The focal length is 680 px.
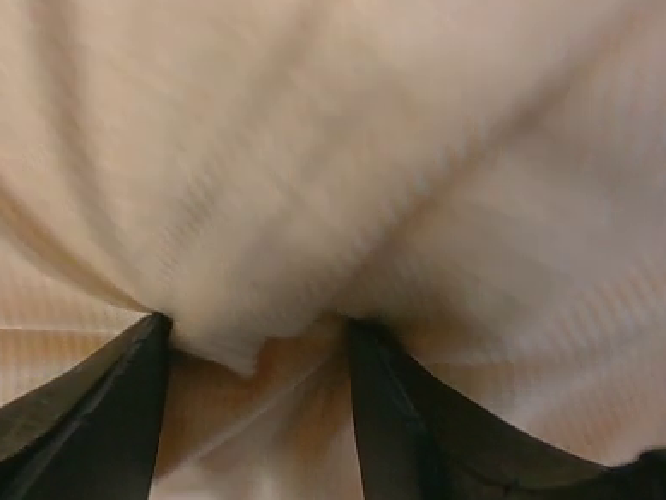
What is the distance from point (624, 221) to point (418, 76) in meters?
0.043

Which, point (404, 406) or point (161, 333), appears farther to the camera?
point (161, 333)

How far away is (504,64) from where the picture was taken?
0.098m

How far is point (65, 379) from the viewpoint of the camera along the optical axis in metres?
0.103

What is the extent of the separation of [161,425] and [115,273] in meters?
0.040

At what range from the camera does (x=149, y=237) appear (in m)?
0.124

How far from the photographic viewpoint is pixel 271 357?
14.3 centimetres

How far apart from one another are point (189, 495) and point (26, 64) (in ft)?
0.351

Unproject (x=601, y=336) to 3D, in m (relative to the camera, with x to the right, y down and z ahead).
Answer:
(0.049, 0.016, 0.127)

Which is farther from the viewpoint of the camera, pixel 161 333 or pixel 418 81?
pixel 161 333

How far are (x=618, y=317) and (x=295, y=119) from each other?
69mm

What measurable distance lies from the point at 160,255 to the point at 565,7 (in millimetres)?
80

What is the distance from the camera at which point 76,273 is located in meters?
0.133

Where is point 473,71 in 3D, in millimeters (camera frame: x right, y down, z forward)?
(20, -26, 99)

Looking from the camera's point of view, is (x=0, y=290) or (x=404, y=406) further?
(x=0, y=290)

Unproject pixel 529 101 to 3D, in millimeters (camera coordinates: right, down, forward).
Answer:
(29, -22, 102)

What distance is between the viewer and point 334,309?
13.4cm

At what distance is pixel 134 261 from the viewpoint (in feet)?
0.422

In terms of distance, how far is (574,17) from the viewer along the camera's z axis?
94mm

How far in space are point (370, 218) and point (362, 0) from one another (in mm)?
35

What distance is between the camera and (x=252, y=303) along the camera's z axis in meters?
0.130
